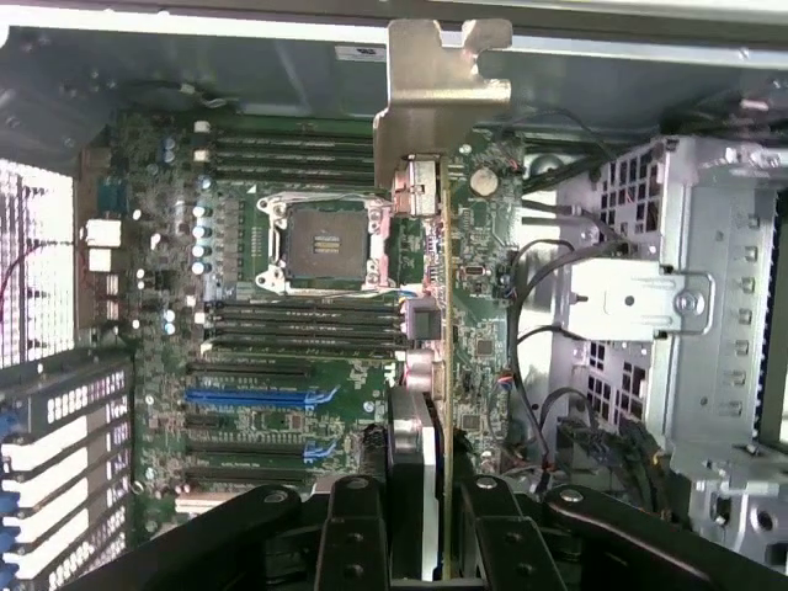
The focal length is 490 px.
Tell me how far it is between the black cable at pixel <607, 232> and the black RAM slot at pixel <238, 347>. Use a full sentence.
The actual distance between the black cable at pixel <607, 232> and the black RAM slot at pixel <238, 347> is close to 28.3 cm.
